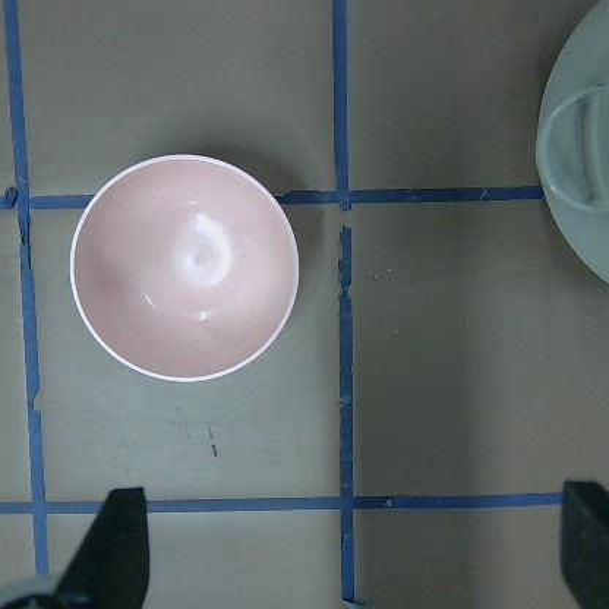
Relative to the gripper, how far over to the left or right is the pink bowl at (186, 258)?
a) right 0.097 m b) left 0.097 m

b

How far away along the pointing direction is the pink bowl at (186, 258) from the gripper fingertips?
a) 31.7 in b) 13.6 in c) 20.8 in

b

